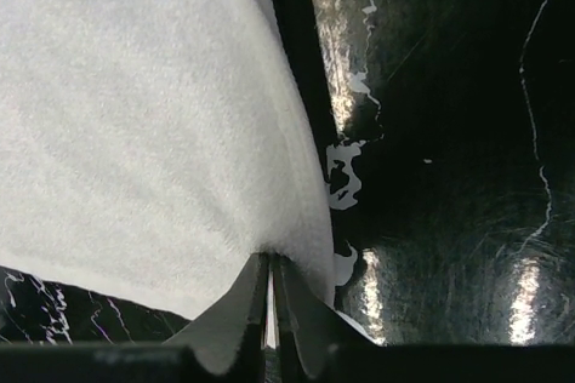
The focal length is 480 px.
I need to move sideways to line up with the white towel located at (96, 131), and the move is 52 millimetres left.
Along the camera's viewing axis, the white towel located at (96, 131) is 143 millimetres out.
